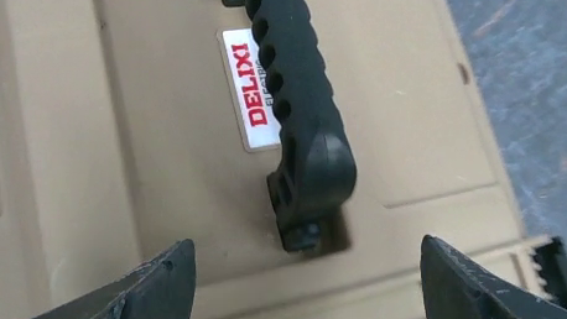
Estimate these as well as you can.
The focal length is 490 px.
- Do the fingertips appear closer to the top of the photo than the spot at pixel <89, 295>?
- yes
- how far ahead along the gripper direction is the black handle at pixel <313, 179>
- 2.1 cm
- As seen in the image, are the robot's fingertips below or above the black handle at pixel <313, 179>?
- below
